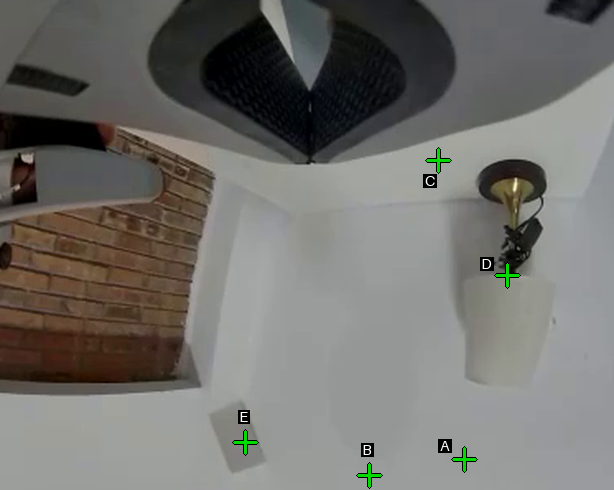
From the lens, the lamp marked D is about 31.5 cm away.
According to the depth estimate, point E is 69.7 cm from the camera.
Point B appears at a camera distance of 46.2 cm.
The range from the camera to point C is 44.2 cm.
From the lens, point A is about 35.5 cm away.
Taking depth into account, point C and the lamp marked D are 24.6 cm apart.
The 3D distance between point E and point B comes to 46.9 cm.
